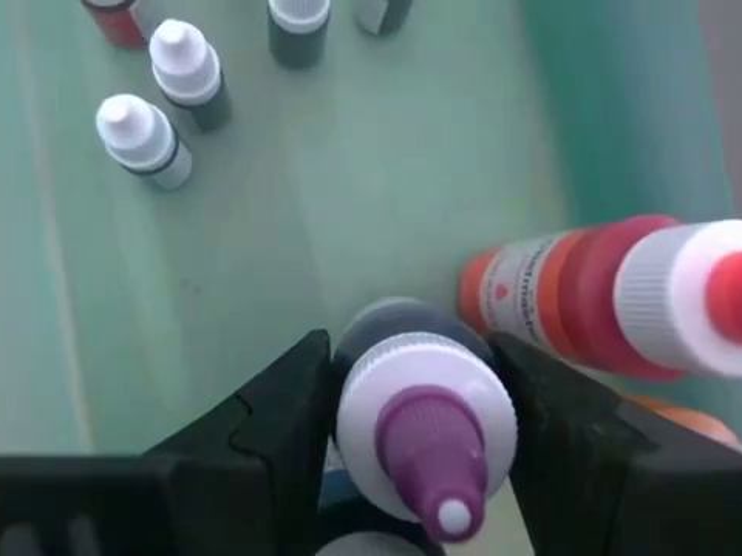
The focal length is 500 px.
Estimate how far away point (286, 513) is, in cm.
7.4
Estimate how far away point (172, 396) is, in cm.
15.5
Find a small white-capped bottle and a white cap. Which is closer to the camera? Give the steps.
Small white-capped bottle: pixel (138, 133), depth ≈ 12.5 cm
White cap: pixel (670, 263), depth ≈ 8.4 cm
Depths: 8.4 < 12.5
Answer: white cap
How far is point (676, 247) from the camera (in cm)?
8.5
